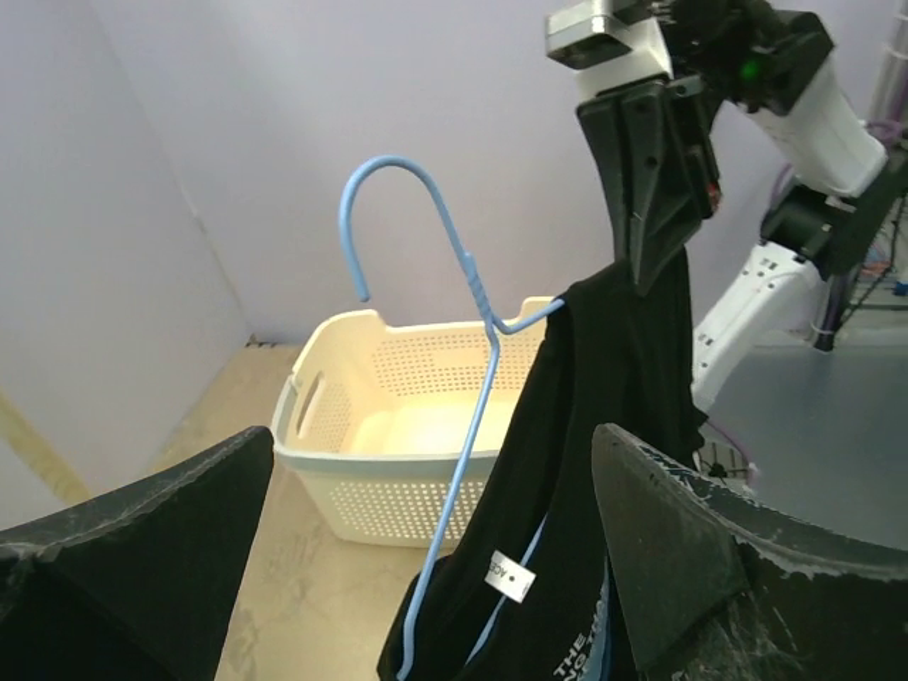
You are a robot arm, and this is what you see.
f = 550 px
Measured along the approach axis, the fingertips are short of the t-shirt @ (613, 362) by 5.5 in.
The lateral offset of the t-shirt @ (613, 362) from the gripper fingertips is 4.1 in to the right.
